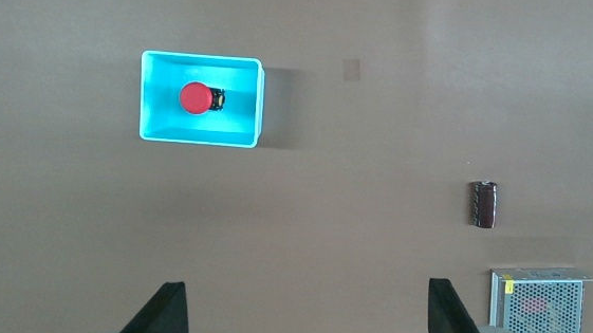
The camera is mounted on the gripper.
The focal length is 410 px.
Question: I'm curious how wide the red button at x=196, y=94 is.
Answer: Around 38mm.

